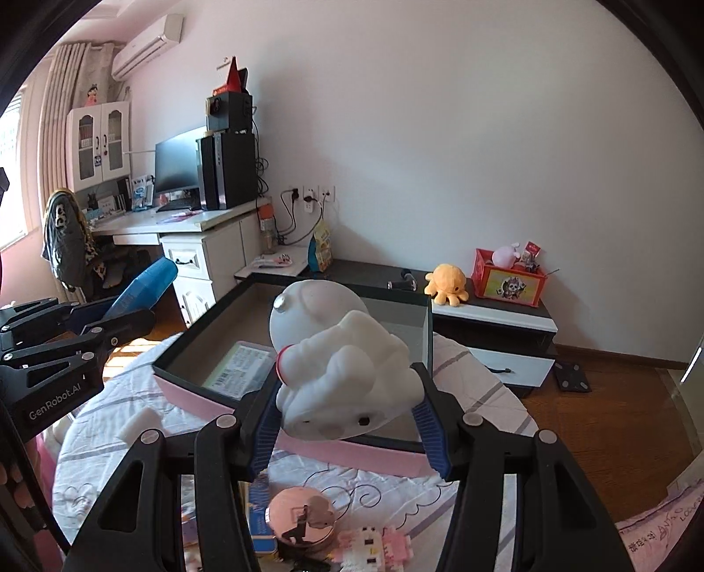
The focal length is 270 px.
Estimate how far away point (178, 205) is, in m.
1.281
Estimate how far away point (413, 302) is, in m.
0.367
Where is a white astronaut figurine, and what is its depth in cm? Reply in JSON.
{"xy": [348, 378], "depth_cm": 7.5}
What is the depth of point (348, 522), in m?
0.159
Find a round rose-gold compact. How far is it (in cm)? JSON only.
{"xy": [299, 515], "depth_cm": 13.0}
